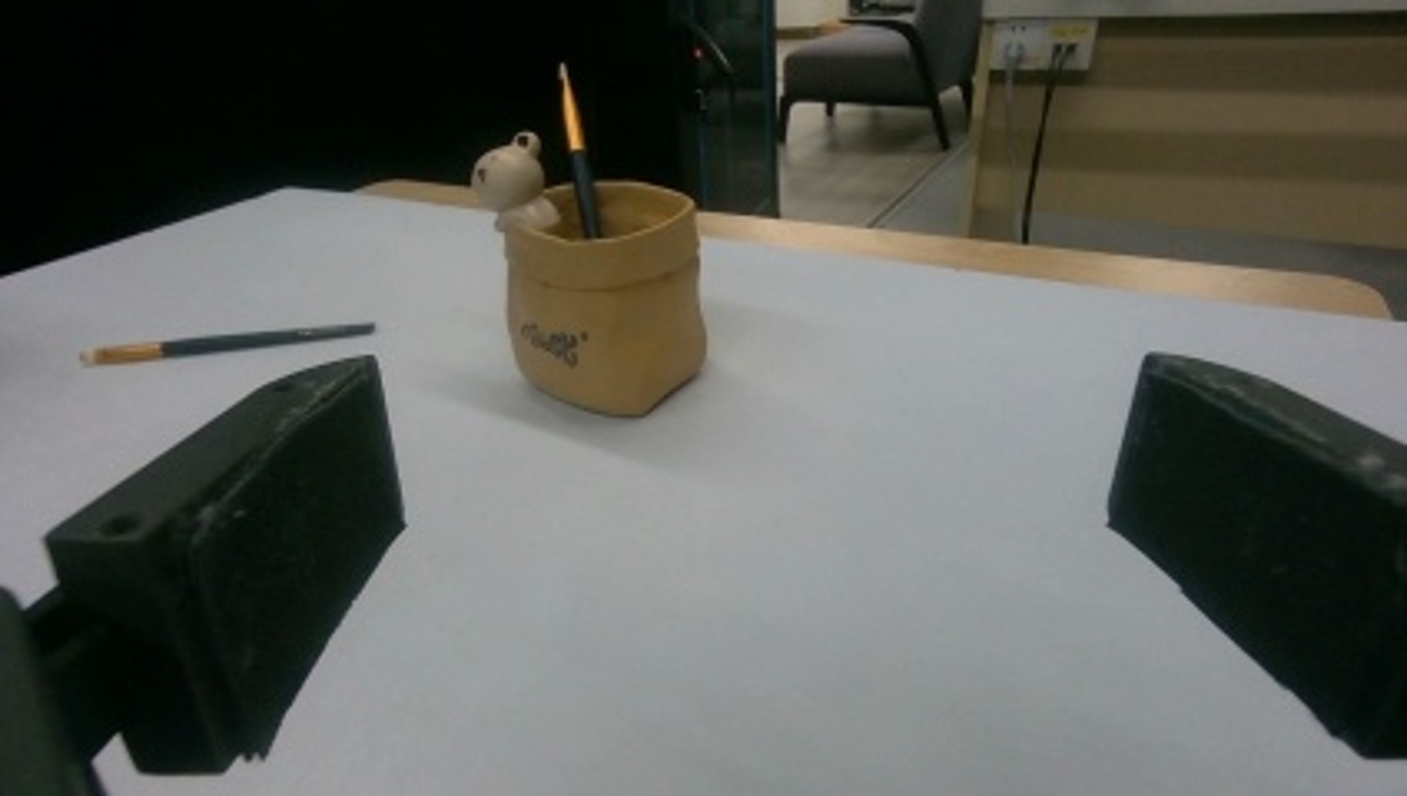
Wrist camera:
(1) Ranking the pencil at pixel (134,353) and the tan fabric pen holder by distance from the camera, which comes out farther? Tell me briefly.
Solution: The pencil, by depth.
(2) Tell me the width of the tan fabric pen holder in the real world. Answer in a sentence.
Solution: I'd put it at 0.08 m.
